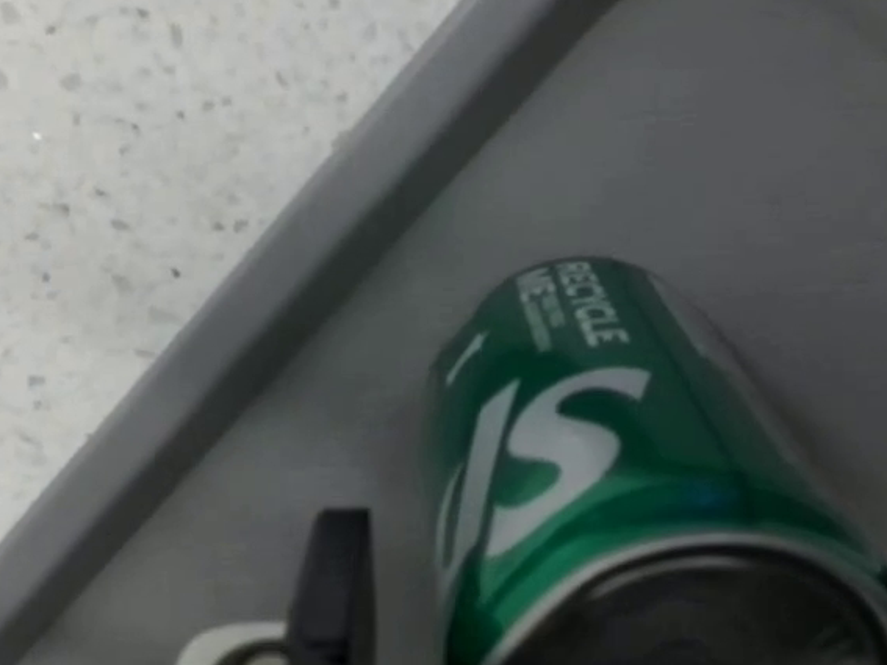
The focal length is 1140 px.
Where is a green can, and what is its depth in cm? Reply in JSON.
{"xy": [681, 647], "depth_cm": 13.1}
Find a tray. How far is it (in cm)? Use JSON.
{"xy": [786, 83], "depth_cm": 20.4}
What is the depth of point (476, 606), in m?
0.14
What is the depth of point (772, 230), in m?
0.21
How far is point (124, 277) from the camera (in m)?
0.22
